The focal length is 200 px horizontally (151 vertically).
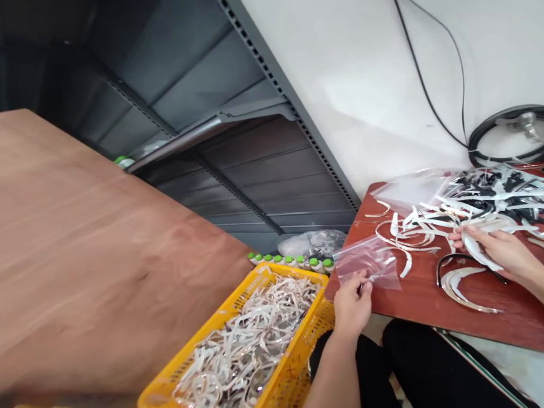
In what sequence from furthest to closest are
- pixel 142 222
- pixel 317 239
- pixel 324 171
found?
pixel 317 239, pixel 142 222, pixel 324 171

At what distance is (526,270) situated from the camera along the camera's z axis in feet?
0.675

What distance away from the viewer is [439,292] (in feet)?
1.021

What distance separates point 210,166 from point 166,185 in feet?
3.499

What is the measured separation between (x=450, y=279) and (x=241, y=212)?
1240 millimetres

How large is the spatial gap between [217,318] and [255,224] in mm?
728

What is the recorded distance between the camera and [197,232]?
1.126 m

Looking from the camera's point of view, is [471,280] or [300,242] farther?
[300,242]

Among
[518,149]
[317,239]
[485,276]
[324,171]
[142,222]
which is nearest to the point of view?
[485,276]

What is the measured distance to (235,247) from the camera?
129.6 cm

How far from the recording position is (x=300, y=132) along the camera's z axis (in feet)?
2.201

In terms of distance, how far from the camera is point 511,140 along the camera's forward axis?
0.386 m

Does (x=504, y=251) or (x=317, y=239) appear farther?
(x=317, y=239)

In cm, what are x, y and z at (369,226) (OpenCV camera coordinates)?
(28.9, 9.1, 54.5)

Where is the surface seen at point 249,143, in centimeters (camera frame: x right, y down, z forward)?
(-8.8, -34.2, 87.1)

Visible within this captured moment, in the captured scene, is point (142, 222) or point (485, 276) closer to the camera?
point (485, 276)

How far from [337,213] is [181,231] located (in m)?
0.775

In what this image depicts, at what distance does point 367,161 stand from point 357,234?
1.302 ft

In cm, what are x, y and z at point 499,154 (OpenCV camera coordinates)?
(66.2, -19.3, 42.4)

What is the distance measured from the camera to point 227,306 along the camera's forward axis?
95.7cm

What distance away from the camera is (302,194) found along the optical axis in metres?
1.045

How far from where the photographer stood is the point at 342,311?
342 mm

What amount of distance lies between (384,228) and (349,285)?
23.0cm
